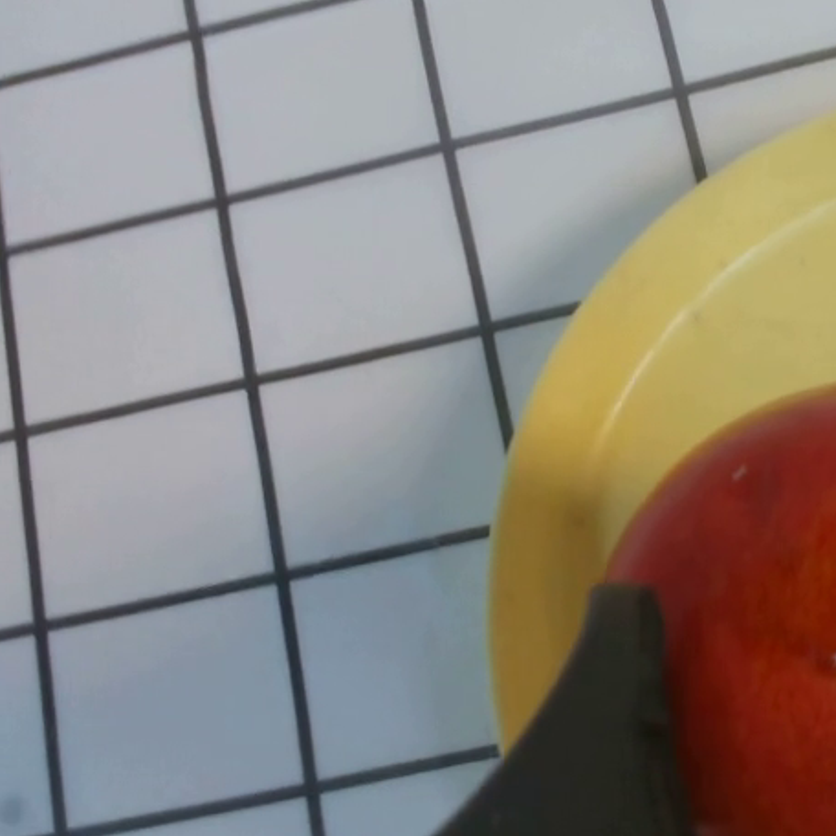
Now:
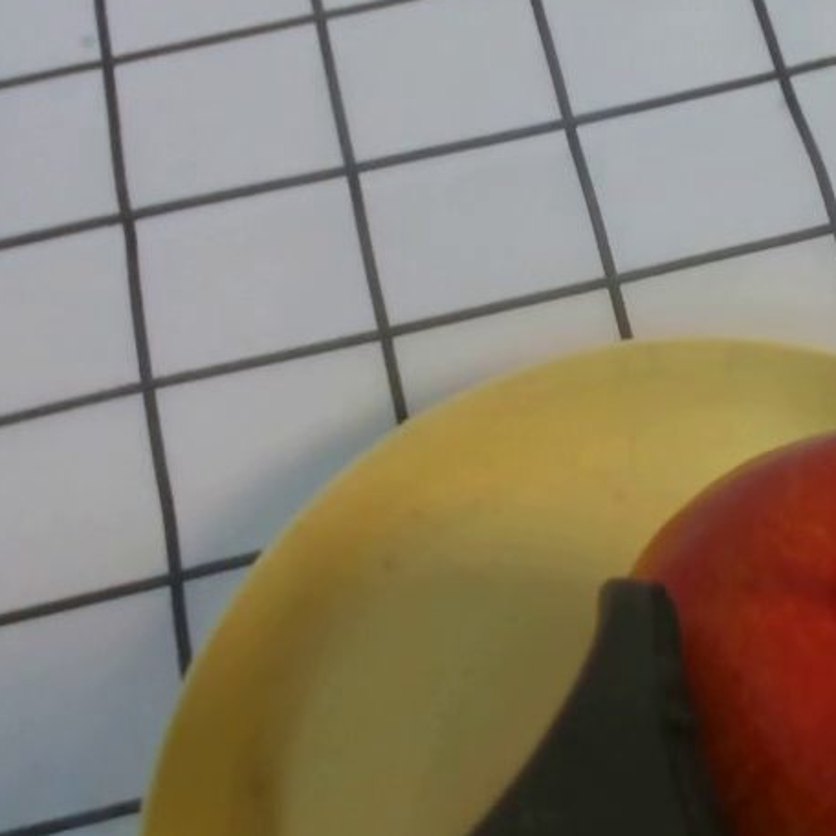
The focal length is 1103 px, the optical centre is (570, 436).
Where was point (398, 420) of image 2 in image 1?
[695, 177]
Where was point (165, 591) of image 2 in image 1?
[477, 341]
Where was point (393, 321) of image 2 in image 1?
[688, 79]
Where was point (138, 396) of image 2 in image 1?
[438, 157]
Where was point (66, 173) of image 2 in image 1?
out of view
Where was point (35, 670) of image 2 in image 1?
[360, 412]
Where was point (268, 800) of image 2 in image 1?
[594, 529]
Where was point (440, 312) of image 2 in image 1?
[737, 68]
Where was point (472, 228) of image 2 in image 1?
out of view
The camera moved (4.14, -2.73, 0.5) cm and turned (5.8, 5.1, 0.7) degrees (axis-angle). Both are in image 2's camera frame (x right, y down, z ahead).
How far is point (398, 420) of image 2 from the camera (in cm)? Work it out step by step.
Same point in image 1: (695, 177)
Lens distortion: small
With the camera's turn undone = (695, 177) rotated by (-5.8, -5.1, -0.7) degrees = (592, 293)
Disparity in x = 592 − 398 = 194 px
Pixels from centre = 592 − 570 = 22 px
Depth = (focal length × move right − pixels from centre × move ahead) ÷ disparity = (1103 × 4.14 − 22 × 0.5) ÷ 194 = (4566.42 − 11) ÷ 194 = 4555.42 ÷ 194 = 23.5 cm
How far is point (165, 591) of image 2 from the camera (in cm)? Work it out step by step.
Same point in image 1: (477, 341)
Lens distortion: small
With the camera's turn undone = (477, 341) rotated by (-5.8, -5.1, -0.7) degrees = (377, 454)
Disparity in x = 377 − 165 = 212 px
Pixels from centre = 377 − 570 = -193 px
Depth = (focal length × move right − pixels from centre × move ahead) ÷ disparity = (1103 × 4.14 − (-193) × 0.5) ÷ 212 = (4566.42 − (-96.5)) ÷ 212 = 4662.92 ÷ 212 = 22.0 cm
